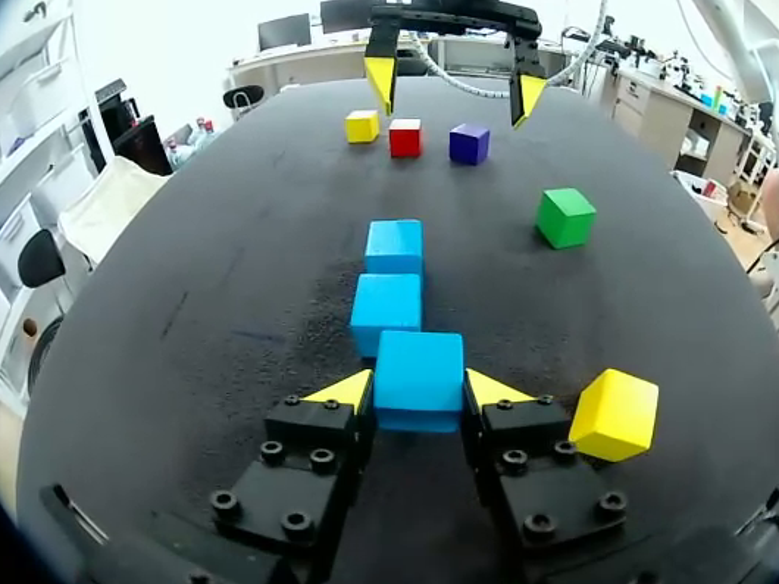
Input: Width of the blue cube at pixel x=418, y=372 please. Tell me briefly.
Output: To fit around the blue cube at pixel x=418, y=372, the fingers should spread 0.029 m.
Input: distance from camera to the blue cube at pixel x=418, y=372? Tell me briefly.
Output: Looking through the camera, the blue cube at pixel x=418, y=372 is about 0.098 m away.
